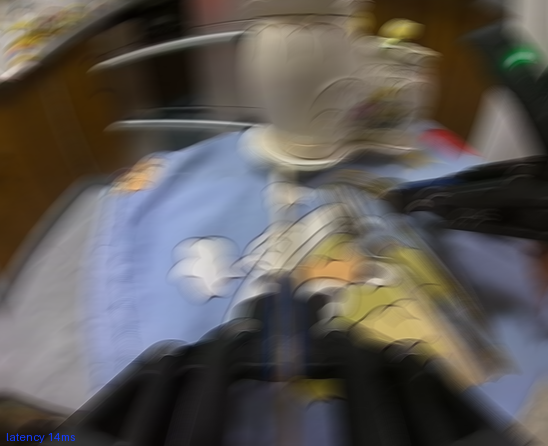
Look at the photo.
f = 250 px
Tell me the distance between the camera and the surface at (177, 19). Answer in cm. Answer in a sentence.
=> I'd say 38.3 cm.
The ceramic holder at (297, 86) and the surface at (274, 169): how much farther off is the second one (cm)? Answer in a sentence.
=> My estimate is 7.4 cm.
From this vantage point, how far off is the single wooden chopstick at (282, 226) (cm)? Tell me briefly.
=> 15.5 cm.
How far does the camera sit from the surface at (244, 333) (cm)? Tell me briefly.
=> Looks like 7.7 cm.
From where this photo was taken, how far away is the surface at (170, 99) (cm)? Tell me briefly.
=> Roughly 56.0 cm.
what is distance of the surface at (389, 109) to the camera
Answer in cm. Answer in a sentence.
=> That's 17.5 cm.
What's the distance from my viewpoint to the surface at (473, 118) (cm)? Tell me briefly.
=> 34.1 cm.
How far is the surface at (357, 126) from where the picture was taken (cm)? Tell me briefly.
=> Maybe 19.0 cm.
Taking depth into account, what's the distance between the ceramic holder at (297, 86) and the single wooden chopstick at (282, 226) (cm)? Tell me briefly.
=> approx 9.4 cm
